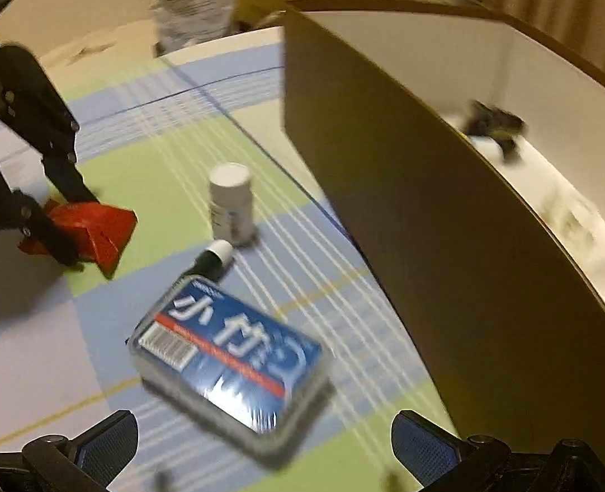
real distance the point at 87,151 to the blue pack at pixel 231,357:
0.267m
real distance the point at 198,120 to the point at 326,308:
0.232m
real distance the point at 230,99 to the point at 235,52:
0.133m
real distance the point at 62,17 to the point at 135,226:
1.552m
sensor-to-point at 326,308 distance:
0.234m
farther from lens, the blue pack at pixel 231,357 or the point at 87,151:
the point at 87,151
